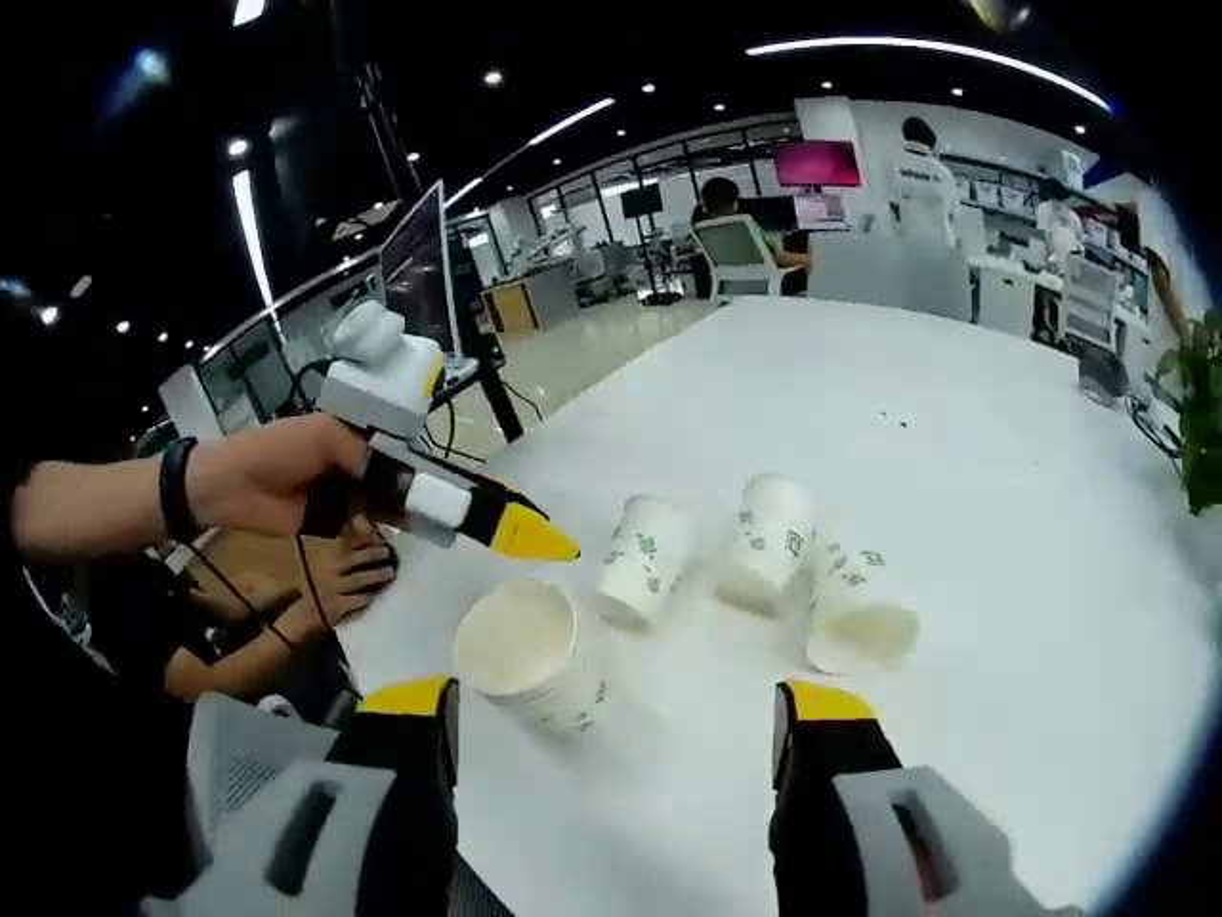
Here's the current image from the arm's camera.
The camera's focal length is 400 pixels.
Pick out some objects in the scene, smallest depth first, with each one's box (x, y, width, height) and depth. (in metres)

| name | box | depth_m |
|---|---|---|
| white paper cup | [454, 581, 153, 151] | 0.186 |
| white paper cup | [806, 539, 112, 135] | 0.188 |
| white paper cup | [716, 474, 97, 141] | 0.261 |
| white paper cup | [596, 495, 99, 132] | 0.281 |
| black computer monitor | [380, 181, 82, 176] | 0.449 |
| office chair | [693, 216, 107, 88] | 1.702 |
| black computer monitor | [739, 195, 57, 38] | 3.237 |
| black computer monitor | [621, 183, 42, 37] | 3.318 |

